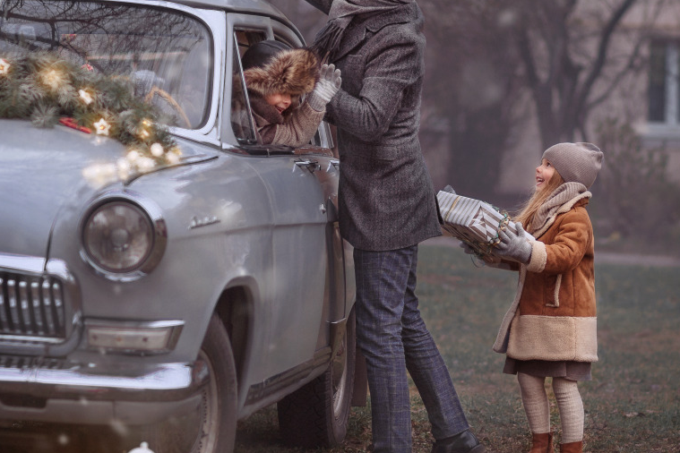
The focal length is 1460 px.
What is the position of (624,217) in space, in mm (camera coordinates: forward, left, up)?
(20787, -3931, 136)

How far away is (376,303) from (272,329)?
674 millimetres

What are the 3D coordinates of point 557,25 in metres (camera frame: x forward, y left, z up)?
(23.21, -3.38, 3.15)

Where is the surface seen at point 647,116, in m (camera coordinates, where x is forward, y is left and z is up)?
(29.00, -5.92, 2.13)

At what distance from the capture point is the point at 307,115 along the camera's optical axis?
17.6ft

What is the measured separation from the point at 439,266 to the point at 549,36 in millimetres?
7987

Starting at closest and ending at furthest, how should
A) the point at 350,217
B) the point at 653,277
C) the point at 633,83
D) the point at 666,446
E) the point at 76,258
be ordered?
the point at 76,258 < the point at 350,217 < the point at 666,446 < the point at 653,277 < the point at 633,83

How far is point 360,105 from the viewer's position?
528 cm

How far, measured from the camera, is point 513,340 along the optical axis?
5.93 m

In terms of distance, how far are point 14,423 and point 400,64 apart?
6.69 ft

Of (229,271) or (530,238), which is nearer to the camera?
(229,271)

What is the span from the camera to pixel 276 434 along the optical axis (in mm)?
6694

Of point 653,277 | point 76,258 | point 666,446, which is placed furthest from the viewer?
point 653,277

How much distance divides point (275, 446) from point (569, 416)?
1.29m

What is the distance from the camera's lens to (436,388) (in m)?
5.76

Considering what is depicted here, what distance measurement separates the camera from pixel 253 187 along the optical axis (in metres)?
4.86

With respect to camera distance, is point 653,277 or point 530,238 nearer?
point 530,238

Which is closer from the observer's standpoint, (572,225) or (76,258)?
(76,258)

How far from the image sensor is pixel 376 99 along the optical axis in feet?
17.4

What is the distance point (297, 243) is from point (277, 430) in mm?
1793

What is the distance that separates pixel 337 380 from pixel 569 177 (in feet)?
4.65

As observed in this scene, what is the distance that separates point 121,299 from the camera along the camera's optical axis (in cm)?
406

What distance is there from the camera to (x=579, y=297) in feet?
19.3
